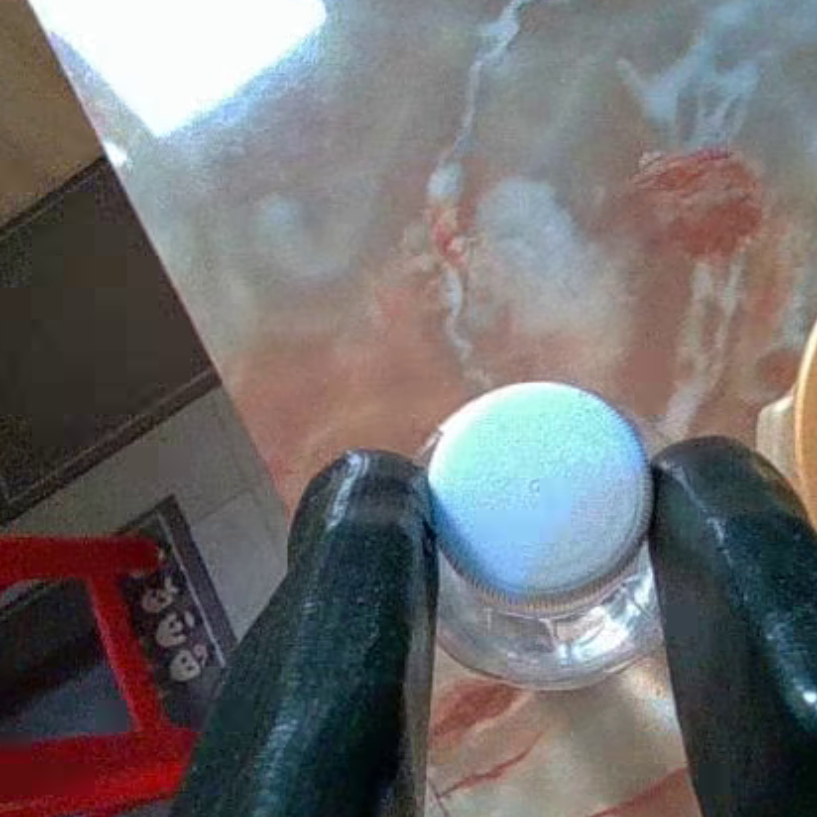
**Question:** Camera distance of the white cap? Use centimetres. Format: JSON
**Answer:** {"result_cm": 9.7}

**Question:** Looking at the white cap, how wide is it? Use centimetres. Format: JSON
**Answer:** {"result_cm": 2.6}

